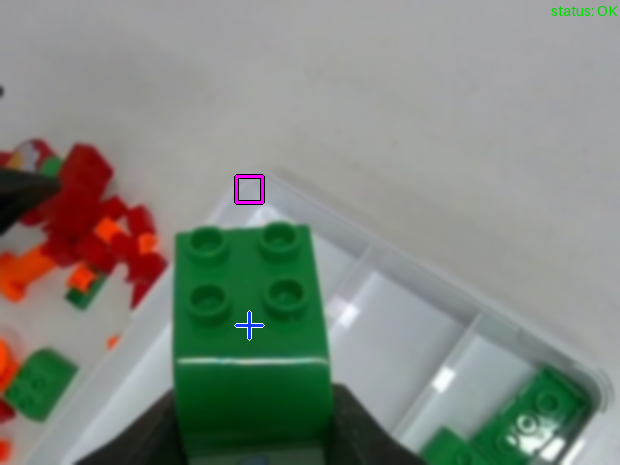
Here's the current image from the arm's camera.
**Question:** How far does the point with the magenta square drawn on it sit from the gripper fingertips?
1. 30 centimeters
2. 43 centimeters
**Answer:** 1

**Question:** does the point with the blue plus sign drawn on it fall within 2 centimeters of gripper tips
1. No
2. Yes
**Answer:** 1

